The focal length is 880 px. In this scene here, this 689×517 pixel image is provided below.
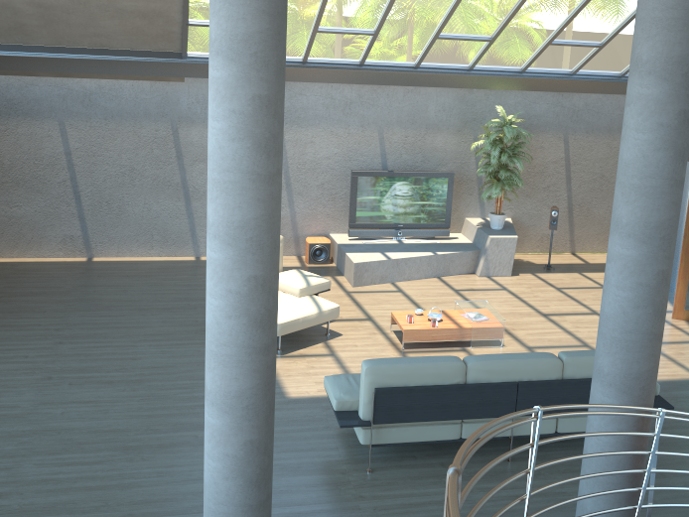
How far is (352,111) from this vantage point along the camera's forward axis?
13.0 meters

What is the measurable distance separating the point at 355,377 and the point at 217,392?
3.18 metres

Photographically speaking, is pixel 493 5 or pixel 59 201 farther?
pixel 59 201

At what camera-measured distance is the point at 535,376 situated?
24.6 feet

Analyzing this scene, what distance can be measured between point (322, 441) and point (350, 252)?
4950mm

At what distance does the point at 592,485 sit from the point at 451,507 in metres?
4.25

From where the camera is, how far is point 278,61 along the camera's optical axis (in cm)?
431

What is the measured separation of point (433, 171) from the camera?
518 inches

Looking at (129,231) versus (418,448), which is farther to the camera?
(129,231)

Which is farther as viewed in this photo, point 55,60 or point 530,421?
point 55,60

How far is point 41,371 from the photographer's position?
29.7 ft

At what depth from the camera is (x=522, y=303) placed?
11782mm

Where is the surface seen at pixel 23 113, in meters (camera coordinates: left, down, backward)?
(4.38, -1.99, -12.19)

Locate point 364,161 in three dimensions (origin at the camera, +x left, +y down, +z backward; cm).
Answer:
(-31, -147, -1326)

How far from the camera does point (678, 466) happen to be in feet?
25.1

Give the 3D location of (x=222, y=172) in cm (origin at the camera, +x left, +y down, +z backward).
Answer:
(60, -43, -440)

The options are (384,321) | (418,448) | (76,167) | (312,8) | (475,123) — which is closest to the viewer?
(418,448)

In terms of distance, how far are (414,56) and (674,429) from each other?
5.76 meters

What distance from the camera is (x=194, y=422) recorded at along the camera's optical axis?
8.13m

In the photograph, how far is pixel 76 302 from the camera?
11.1 meters

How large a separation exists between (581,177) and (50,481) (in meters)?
9.71

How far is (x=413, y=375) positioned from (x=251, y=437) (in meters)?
2.70

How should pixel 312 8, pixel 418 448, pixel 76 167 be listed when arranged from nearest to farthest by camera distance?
pixel 418 448, pixel 312 8, pixel 76 167
